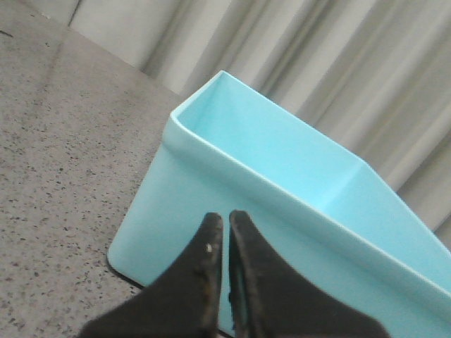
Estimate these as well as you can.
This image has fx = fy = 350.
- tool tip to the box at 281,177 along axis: 13.5 inches
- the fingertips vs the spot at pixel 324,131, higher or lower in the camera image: lower
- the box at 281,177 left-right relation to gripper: right
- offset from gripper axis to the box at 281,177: right 3.2 inches; down 5.0 inches
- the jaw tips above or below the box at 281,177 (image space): below
